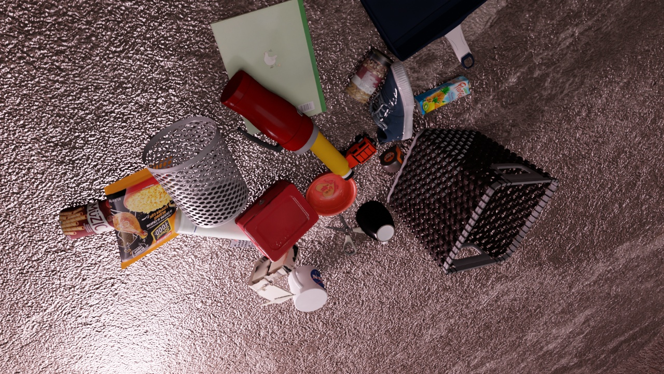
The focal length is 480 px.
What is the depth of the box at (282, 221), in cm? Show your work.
Edge pixels: (252, 242), (302, 195)
Real span across the view ~ 15.9 cm
Apparent span = sqrt((302 - 252)**2 + (242 - 195)**2) = 69 px
Depth = focal length * real span / apparent span = 480 * 15.9 / 69 = 110.6 cm
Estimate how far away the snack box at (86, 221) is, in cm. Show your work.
Edge pixels: (60, 226), (111, 214)
Real span across the view ~ 11.3 cm
Apparent span = sqrt((111 - 60)**2 + (226 - 214)**2) = 52 px
Depth = focal length * real span / apparent span = 480 * 11.3 / 52 = 104.3 cm
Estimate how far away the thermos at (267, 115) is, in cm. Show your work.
Edge pixels: (227, 83), (312, 143)
Real span across the view ~ 21.3 cm
Apparent span = sqrt((312 - 227)**2 + (143 - 83)**2) = 104 px
Depth = focal length * real span / apparent span = 480 * 21.3 / 104 = 98.3 cm
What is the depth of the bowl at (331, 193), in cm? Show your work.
Edge pixels: (305, 194), (356, 194)
Real span across the view ~ 12.5 cm
Apparent span = 356 - 305 = 51 px
Depth = focal length * real span / apparent span = 480 * 12.5 / 51 = 117.6 cm
